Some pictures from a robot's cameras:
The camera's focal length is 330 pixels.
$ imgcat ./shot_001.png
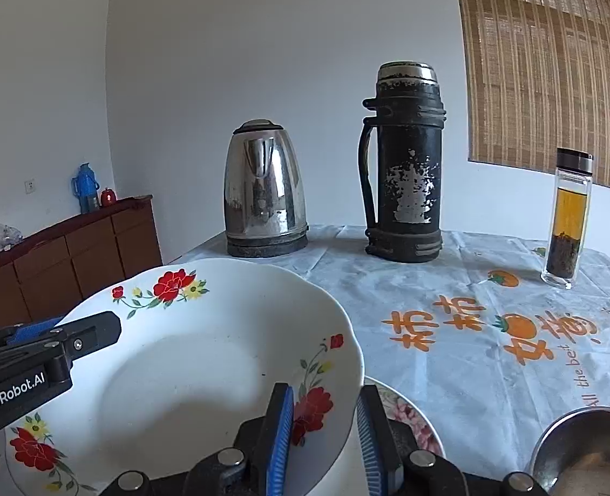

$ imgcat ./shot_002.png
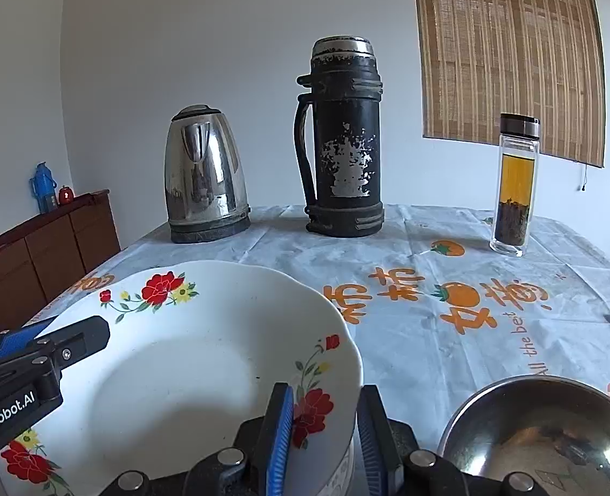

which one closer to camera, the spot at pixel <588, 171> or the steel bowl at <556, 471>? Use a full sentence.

Of the spot at pixel <588, 171> and the steel bowl at <556, 471>, the shallower in depth is the steel bowl at <556, 471>.

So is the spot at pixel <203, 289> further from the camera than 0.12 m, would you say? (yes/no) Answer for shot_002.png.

yes

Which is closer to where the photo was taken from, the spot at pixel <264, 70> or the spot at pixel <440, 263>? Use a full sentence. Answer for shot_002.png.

Of the spot at pixel <264, 70> and the spot at pixel <440, 263>, the shallower in depth is the spot at pixel <440, 263>.

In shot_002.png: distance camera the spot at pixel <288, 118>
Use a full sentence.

The z-distance from the camera to the spot at pixel <288, 118> is 1.75 m.

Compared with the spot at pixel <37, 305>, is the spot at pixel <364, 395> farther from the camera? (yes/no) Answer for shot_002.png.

no

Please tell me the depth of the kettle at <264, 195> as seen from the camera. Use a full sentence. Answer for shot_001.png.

Judging by eye, the kettle at <264, 195> is 0.58 m from the camera.

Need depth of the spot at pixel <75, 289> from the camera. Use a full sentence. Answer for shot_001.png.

The camera is separated from the spot at pixel <75, 289> by 1.68 m.

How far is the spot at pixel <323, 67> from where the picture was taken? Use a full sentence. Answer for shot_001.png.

The spot at pixel <323, 67> lies at roughly 1.67 m from the camera.

